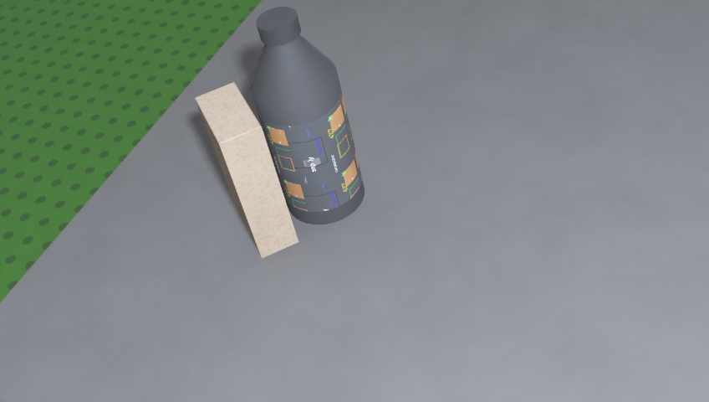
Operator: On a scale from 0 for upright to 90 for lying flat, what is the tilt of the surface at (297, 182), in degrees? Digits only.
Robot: 0
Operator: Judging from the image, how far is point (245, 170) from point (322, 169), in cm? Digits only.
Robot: 6.6
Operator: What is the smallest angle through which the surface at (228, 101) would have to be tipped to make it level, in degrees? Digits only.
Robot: 0
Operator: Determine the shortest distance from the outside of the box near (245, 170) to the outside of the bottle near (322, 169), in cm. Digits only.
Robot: 0.6
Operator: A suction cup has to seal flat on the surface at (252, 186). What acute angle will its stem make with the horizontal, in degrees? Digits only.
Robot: 0
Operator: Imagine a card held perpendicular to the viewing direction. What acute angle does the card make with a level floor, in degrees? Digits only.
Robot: 47
